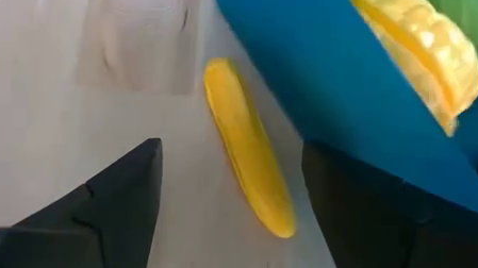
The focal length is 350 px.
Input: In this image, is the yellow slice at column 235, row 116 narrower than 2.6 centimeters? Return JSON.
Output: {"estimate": true}
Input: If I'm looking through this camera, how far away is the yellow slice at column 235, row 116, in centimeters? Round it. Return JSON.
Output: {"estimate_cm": 12}
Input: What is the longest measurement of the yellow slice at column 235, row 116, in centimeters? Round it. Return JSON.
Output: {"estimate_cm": 6}
